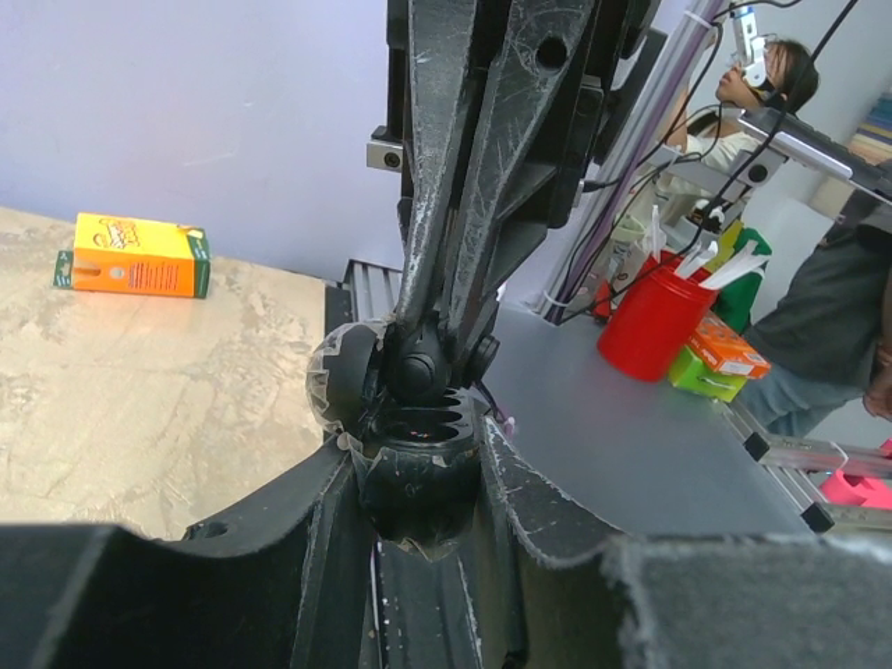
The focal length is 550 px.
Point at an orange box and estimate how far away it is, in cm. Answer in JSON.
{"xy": [141, 257], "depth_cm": 51.3}
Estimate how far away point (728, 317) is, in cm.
166.1
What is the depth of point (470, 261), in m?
0.133
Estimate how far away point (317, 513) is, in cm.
8.0
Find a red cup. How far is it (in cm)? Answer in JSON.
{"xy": [664, 307], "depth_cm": 70.5}
